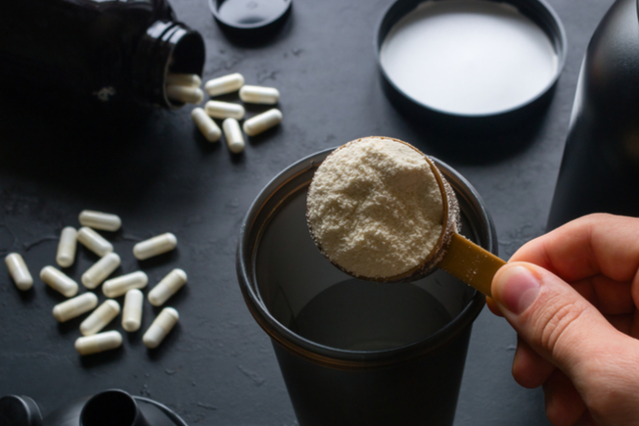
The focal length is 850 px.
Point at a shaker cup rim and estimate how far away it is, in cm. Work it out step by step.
Location: (320, 350)
Edge pixels: (236, 261), (484, 297)
Size in the image = √((484 - 236)² + (297 - 261)²) = 251 px
Physical size ≈ 8.6 cm
Depth = focal length · physical size / size in the image = 850 · 8.6 / 251 = 29.1 cm
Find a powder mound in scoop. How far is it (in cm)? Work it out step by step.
Location: (375, 208)
Edge pixels: (357, 139), (393, 275)
Size in the image = √((393 - 357)² + (275 - 139)²) = 141 px
Physical size ≈ 4.8 cm
Depth = focal length · physical size / size in the image = 850 · 4.8 / 141 = 28.9 cm
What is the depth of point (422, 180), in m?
0.288
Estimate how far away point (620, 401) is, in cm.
27.7
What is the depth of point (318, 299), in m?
0.376
